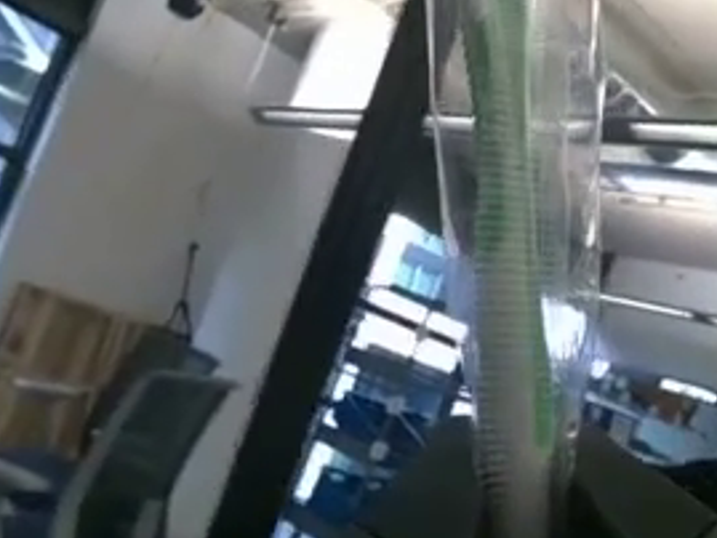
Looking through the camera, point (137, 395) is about 229.3 cm away.
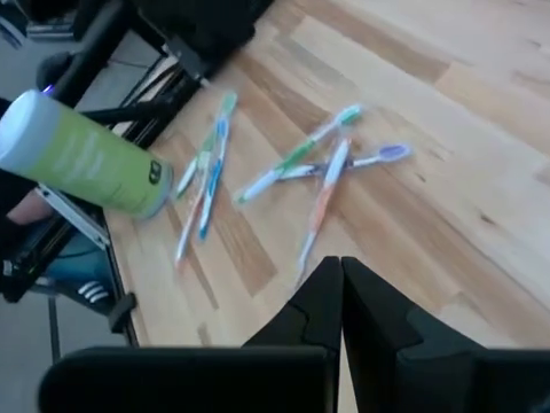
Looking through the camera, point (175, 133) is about 67.2 cm away.
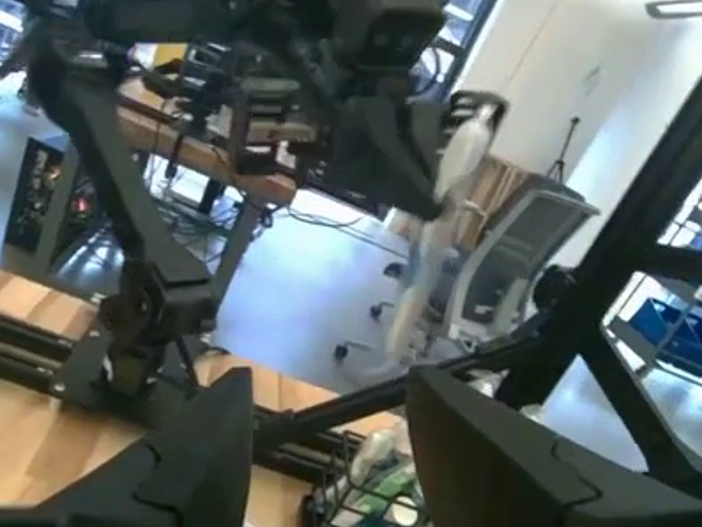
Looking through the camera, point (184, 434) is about 7.3 cm away.
